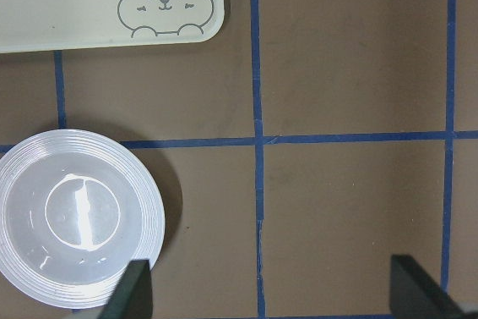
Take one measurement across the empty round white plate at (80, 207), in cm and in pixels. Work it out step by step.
Real size ≈ 22.3 cm
Opposite edges: (0, 271), (139, 162)
Size in pixels = √((139 − 0)² + (271 − 162)²) = 177 px
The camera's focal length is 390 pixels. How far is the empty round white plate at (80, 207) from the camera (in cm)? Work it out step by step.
Depth = focal length × real size ÷ size in pixels = 390 × 22.3 ÷ 177 = 49.1 cm
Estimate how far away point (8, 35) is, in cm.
48.1
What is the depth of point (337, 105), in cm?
48.8
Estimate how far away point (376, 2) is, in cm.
47.4
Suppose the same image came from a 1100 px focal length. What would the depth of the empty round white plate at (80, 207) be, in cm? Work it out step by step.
Depth = focal length × real size ÷ size in pixels = 1100 × 22.3 ÷ 177 = 138.6 cm
